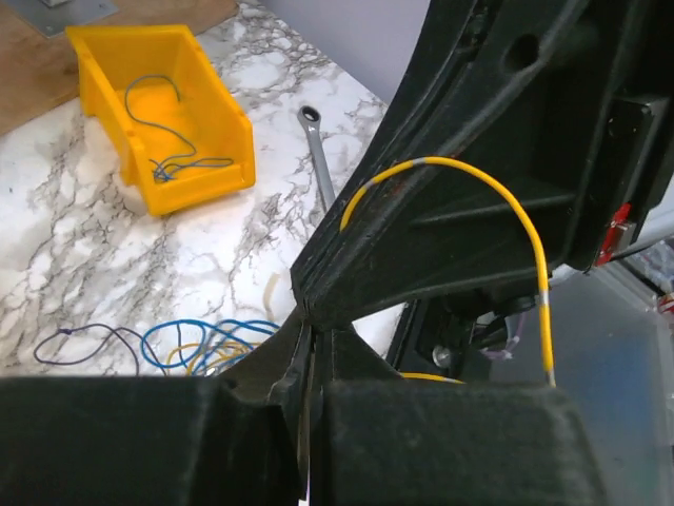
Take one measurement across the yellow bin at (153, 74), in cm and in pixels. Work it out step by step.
Physical size ≈ 18.6 cm
Opposite edges: (115, 27), (213, 199)
Size in pixels = √((213 − 115)² + (199 − 27)²) = 198 px
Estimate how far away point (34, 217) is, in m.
0.364
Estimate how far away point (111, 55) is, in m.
0.408
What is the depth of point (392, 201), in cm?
10.1
